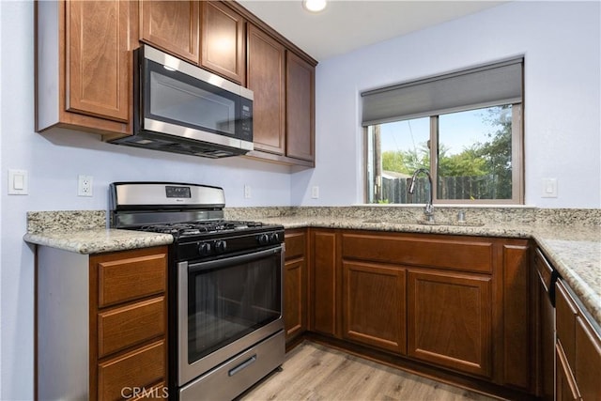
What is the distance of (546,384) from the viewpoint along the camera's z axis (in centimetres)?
138

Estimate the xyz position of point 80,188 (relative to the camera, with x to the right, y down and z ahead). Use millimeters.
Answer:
(-1120, -62, 1596)

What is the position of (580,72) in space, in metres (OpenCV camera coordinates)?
(1.68, -0.76, 1.88)

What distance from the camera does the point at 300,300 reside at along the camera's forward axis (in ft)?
7.36

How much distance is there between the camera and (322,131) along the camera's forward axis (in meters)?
2.93

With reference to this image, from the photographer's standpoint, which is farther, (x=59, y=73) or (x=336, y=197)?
(x=336, y=197)

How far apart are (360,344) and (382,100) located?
1921 mm

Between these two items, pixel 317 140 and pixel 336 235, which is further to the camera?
pixel 317 140

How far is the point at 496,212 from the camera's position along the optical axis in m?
2.11

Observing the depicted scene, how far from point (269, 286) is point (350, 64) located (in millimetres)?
2036

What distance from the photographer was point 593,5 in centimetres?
186

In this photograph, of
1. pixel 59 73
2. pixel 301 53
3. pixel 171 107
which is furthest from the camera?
pixel 301 53

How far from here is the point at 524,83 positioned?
207cm

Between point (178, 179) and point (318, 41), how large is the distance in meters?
1.59

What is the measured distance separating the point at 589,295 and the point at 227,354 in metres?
1.48

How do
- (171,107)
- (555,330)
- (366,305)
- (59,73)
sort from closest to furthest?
(555,330) → (59,73) → (171,107) → (366,305)

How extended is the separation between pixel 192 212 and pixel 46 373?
1.04 metres

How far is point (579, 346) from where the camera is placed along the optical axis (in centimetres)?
75

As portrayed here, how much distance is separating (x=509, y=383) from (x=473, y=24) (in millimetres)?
2275

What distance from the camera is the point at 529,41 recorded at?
6.67ft

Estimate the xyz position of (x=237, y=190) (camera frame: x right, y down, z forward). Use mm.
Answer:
(-506, -83, 2508)

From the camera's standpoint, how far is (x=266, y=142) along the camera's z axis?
237 cm
